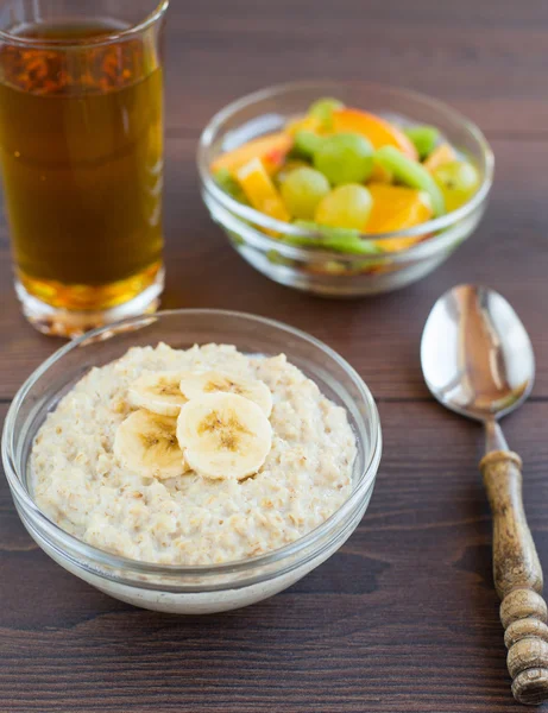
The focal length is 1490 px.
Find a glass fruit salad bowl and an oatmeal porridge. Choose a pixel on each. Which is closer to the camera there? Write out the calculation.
Glass fruit salad bowl: at (345, 183), depth ~ 63.8 cm
Oatmeal porridge: at (193, 455), depth ~ 51.0 cm
Compare the depths: 51.0 < 63.8
Closer: oatmeal porridge
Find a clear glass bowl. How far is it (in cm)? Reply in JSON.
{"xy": [316, 259], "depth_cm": 61.9}
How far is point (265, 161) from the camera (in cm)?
65.4
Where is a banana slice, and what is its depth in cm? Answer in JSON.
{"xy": [224, 435], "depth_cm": 51.5}
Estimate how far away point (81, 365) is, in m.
0.570
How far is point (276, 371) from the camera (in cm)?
55.3
